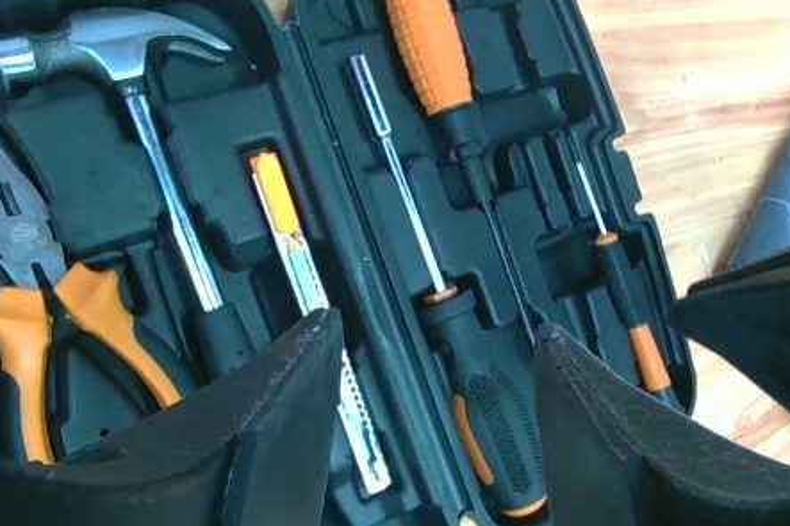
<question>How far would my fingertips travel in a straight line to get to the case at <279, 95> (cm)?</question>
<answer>13.5 centimetres.</answer>
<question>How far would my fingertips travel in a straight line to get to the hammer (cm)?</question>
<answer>15.7 centimetres.</answer>
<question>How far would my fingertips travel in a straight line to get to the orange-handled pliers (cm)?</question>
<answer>14.3 centimetres.</answer>
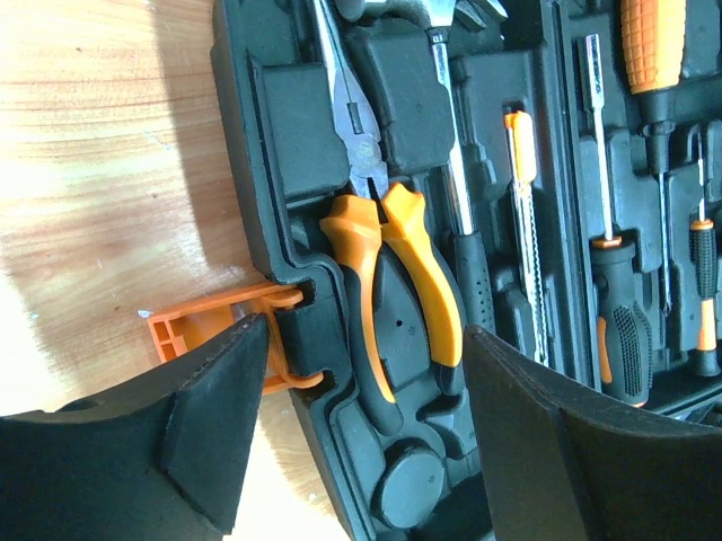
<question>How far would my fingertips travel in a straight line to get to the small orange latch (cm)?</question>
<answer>5.9 centimetres.</answer>
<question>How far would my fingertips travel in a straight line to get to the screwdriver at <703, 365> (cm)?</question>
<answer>22.9 centimetres.</answer>
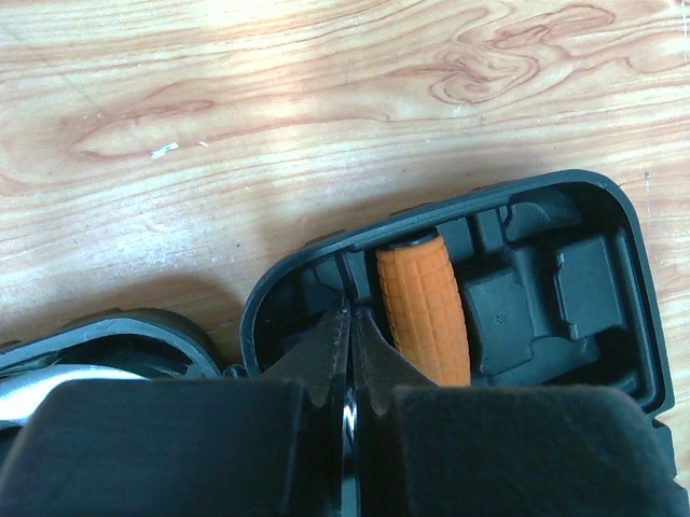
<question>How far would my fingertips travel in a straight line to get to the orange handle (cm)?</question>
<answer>2.7 centimetres.</answer>
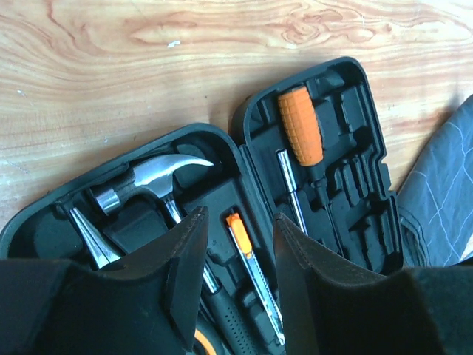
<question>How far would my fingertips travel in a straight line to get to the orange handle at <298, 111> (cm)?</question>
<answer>10.9 centimetres.</answer>
